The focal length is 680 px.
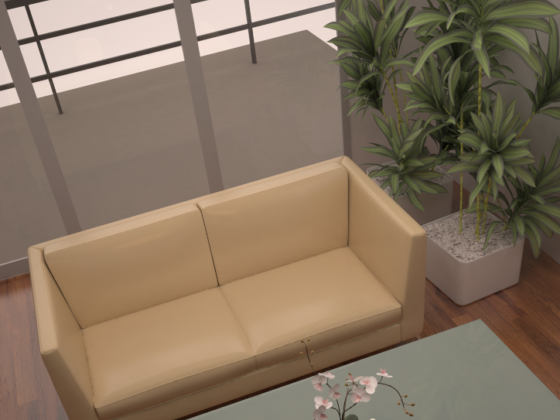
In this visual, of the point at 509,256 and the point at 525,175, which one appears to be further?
the point at 509,256

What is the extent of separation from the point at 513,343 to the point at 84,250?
2.25 m

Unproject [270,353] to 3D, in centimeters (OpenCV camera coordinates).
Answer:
(-4, 67, 316)

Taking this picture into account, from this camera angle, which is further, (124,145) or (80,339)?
(124,145)

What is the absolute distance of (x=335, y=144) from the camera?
4986mm

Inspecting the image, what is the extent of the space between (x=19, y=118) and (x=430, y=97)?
239cm

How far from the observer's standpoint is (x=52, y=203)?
14.5ft

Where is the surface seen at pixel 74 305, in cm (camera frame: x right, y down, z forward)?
(-103, 48, 336)

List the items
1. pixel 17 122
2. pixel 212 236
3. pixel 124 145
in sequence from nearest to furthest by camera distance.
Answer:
pixel 212 236
pixel 17 122
pixel 124 145

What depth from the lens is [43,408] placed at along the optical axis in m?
3.50

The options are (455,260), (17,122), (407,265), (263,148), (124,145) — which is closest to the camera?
(407,265)

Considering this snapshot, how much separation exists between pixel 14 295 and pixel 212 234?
5.66 ft

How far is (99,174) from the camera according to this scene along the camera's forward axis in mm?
4435

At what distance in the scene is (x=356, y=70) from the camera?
4139 mm

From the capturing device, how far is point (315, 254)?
3725 millimetres

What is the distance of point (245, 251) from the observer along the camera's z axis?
140 inches

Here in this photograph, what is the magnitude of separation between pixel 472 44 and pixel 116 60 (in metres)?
2.15

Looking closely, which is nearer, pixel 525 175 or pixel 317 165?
pixel 525 175

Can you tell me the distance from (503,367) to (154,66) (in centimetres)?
270

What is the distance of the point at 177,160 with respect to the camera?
4.59m

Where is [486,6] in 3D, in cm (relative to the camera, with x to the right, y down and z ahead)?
(85, -84, 299)

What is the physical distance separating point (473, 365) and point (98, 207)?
277 cm

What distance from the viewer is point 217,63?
172 inches
